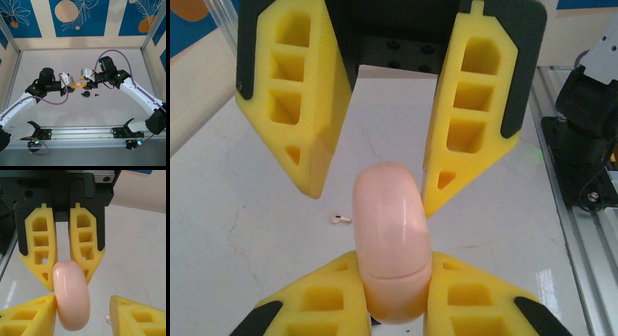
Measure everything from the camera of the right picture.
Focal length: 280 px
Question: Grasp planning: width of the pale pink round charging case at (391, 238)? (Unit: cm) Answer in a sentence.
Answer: The span of the pale pink round charging case at (391, 238) from edge to edge is 2.0 centimetres.

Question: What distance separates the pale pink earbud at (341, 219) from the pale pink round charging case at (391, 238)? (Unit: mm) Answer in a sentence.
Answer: The straight-line distance between the pale pink earbud at (341, 219) and the pale pink round charging case at (391, 238) is 356 millimetres.

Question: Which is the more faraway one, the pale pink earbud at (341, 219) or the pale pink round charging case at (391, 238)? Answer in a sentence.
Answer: In this photo, of the pale pink earbud at (341, 219) and the pale pink round charging case at (391, 238), the more distant one is the pale pink earbud.

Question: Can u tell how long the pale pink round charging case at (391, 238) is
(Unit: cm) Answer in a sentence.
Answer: Lengthwise, the pale pink round charging case at (391, 238) comes in at around 4.4 centimetres.

